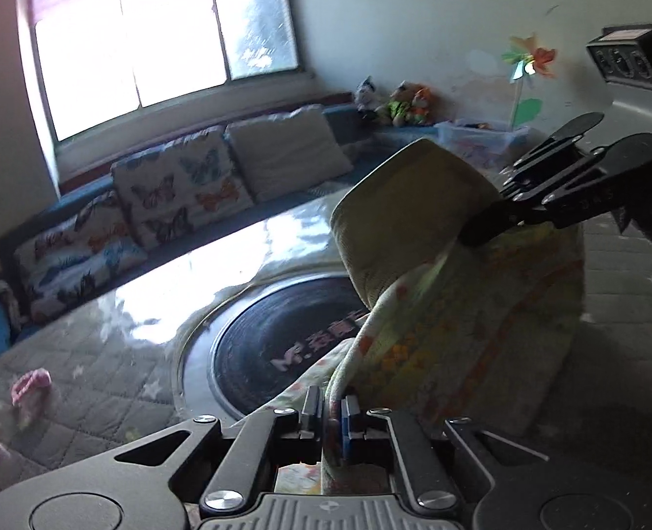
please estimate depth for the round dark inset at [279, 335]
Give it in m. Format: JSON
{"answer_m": 0.368}
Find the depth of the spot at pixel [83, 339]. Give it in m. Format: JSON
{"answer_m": 0.413}
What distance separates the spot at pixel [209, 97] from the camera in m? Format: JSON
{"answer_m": 2.401}
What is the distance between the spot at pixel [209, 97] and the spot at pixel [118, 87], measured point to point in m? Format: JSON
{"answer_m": 0.702}
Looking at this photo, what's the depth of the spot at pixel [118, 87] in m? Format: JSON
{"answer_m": 2.087}
